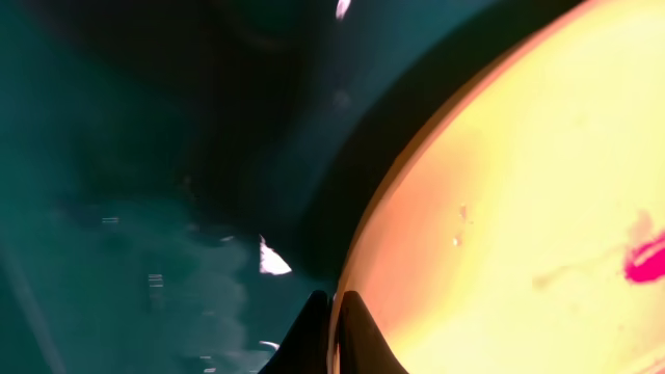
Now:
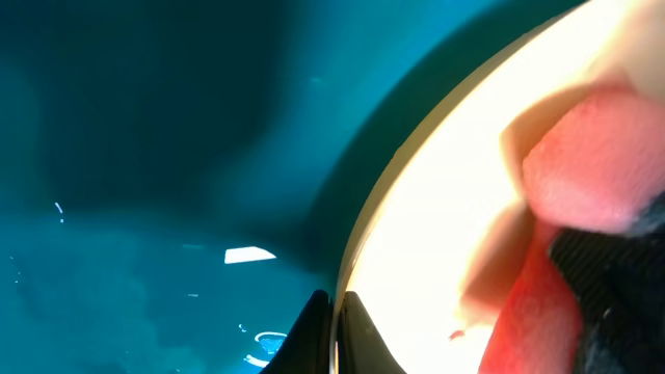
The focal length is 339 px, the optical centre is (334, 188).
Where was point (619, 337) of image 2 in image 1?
out of view
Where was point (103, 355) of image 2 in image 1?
[186, 349]
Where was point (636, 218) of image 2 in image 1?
out of view
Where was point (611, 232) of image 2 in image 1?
out of view
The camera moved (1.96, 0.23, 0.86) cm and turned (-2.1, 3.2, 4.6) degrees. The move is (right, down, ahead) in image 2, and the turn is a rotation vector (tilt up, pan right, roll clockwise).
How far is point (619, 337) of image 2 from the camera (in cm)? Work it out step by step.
Same point in image 1: out of view, so can't triangulate
Depth by eye ≈ 8.4 cm
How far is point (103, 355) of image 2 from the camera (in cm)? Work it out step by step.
Same point in image 1: (186, 349)
Lens distortion: small
Without the rotation = (186, 349) rotated by (2.1, -3.2, -4.6) degrees = (179, 350)
Shift in x = 179 - 103 = 76 px
Pixels from centre = 179 - 334 = -155 px
Depth = (focal length · move right - pixels from centre · move ahead) / shift = (339 · 1.96 - (-155) · 0.86) / 76 = (664.44 - (-133.3)) / 76 = 797.74 / 76 = 10.5 cm
